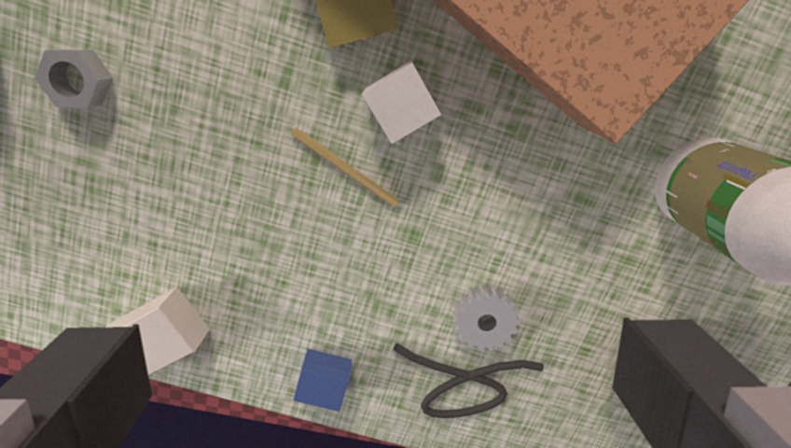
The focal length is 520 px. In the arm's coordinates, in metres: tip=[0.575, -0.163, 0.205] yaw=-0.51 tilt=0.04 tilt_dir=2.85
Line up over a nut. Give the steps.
Nut: pixel (61, 85)
Going straight down, the gripper lands at: (395, 145)
Offset right in the picture ≈ -0.200 m
Offset up in the picture ≈ 0.038 m
Picture right, in the arm's axes = (cos(yaw), sin(yaw)) = (cos(-0.51), sin(-0.51)) = (0.873, -0.488)
Picture up, in the arm's axes = (-sin(yaw), cos(yaw)) = (0.488, 0.873)
Move = offset right * picture right + offset up * picture up = -0.200 * (0.873, -0.488) + 0.038 * (0.488, 0.873) = (-0.156, 0.131) m
Target = tip + move = (0.575, -0.163) + (-0.156, 0.131) = (0.419, -0.032) m
Length of the move = sqrt((-0.156)^2 + 0.131^2) = 0.204 m
Already lined up (within 0.02 m)? 0.204 >= 0.02, so no
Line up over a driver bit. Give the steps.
Driver bit: pixel (344, 167)
Going straight down, the gripper lands at: (395, 145)
Offset right in the picture ≈ -0.032 m
Offset up in the picture ≈ -0.012 m
Picture right, in the arm's axes = (cos(yaw), sin(yaw)) = (cos(-0.51), sin(-0.51)) = (0.873, -0.488)
Picture up, in the arm's axes = (-sin(yaw), cos(yaw)) = (0.488, 0.873)
Move = offset right * picture right + offset up * picture up = -0.032 * (0.873, -0.488) + (-0.012) * (0.488, 0.873) = (-0.034, 0.005) m
Target = tip + move = (0.575, -0.163) + (-0.034, 0.005) = (0.541, -0.158) m
Length of the move = sqrt((-0.034)^2 + 0.005^2) = 0.034 m
Already lined up (within 0.02 m)? 0.034 >= 0.02, so no
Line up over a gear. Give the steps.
Gear: pixel (491, 327)
Going straight down, the gripper lands at: (395, 145)
Offset right in the picture ≈ 0.068 m
Offset up in the picture ≈ -0.125 m
Picture right, in the arm's axes = (cos(yaw), sin(yaw)) = (cos(-0.51), sin(-0.51)) = (0.873, -0.488)
Picture up, in the arm's axes = (-sin(yaw), cos(yaw)) = (0.488, 0.873)
Move = offset right * picture right + offset up * picture up = 0.068 * (0.873, -0.488) + (-0.125) * (0.488, 0.873) = (-0.002, -0.142) m
Target = tip + move = (0.575, -0.163) + (-0.002, -0.142) = (0.573, -0.305) m
Length of the move = sqrt((-0.002)^2 + (-0.142)^2) = 0.142 m
Already lined up (within 0.02 m)? 0.142 >= 0.02, so no
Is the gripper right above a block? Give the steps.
Block: pixel (401, 102)
Going straight down, the gripper lands at: (395, 145)
Offset right in the picture ≈ 0.004 m
Offset up in the picture ≈ 0.031 m
Picture right, in the arm's axes = (cos(yaw), sin(yaw)) = (cos(-0.51), sin(-0.51)) = (0.873, -0.488)
Picture up, in the arm's axes = (-sin(yaw), cos(yaw)) = (0.488, 0.873)
Move = offset right * picture right + offset up * picture up = 0.004 * (0.873, -0.488) + 0.031 * (0.488, 0.873) = (0.019, 0.025) m
Target = tip + move = (0.575, -0.163) + (0.019, 0.025) = (0.594, -0.138) m
Length of the move = sqrt(0.019^2 + 0.025^2) = 0.031 m
Lined up (within 0.02 m)? 0.031 >= 0.02, so no
